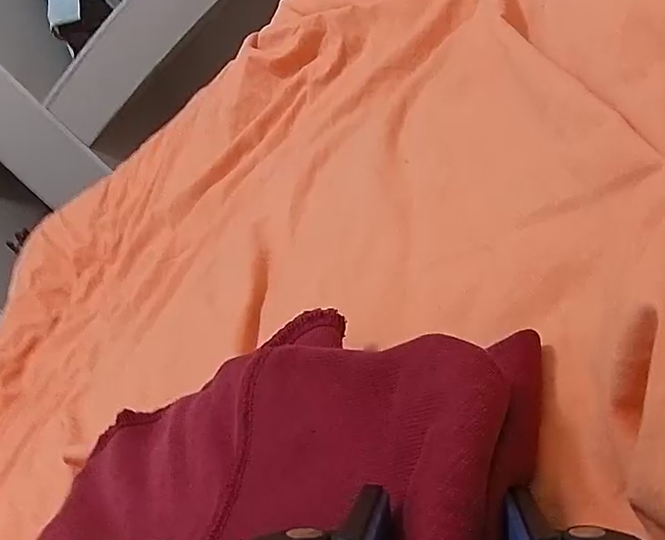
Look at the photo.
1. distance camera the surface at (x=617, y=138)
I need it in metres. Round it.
That's 0.23 m.
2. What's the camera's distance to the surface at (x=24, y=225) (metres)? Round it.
That's 2.33 m.
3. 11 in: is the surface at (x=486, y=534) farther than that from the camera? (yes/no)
No.
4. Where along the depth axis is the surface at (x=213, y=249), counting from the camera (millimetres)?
622 mm from the camera.
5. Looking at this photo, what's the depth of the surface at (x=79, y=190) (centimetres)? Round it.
About 208 cm.
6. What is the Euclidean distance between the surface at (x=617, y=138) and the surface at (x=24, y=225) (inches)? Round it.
About 97 in apart.
